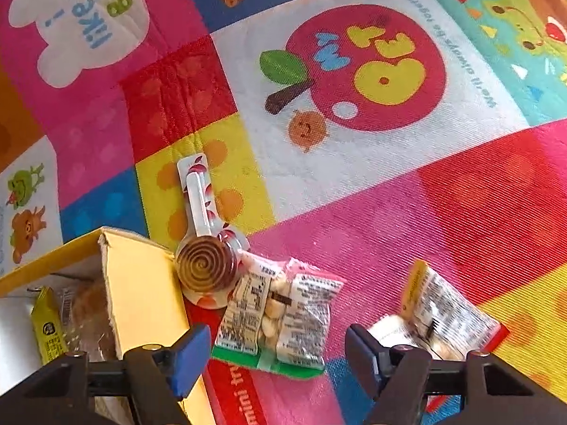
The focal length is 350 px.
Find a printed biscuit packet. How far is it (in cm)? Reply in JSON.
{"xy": [276, 321], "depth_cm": 20.9}
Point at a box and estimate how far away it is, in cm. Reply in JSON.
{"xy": [144, 298], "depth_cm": 19.9}
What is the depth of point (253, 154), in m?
0.25
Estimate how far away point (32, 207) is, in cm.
30.9
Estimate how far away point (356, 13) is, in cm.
24.6
